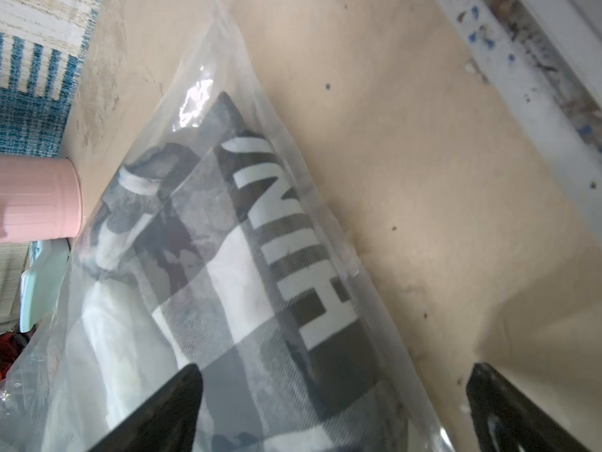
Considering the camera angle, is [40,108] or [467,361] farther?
[40,108]

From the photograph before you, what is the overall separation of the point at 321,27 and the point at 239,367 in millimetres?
142

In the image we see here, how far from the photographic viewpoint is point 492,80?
0.087 metres

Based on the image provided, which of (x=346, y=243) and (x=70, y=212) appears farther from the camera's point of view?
(x=70, y=212)

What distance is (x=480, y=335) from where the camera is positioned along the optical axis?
0.312ft

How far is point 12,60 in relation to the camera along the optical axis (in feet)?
1.082

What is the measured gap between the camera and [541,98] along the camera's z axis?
80mm

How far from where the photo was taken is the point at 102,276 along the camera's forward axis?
0.186m

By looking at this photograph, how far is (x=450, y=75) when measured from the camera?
0.095 m

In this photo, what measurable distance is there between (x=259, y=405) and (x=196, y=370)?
2.8 centimetres

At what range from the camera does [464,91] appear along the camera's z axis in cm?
9.3

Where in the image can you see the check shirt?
(243, 282)

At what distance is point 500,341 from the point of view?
3.58 inches

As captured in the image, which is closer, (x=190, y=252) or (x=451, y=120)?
(x=451, y=120)

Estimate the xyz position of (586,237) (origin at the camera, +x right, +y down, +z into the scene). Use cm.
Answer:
(8.7, 0.3, 7.5)

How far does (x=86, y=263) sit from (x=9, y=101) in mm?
294

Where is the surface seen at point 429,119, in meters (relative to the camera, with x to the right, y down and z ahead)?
(0.049, -0.038, 0.101)
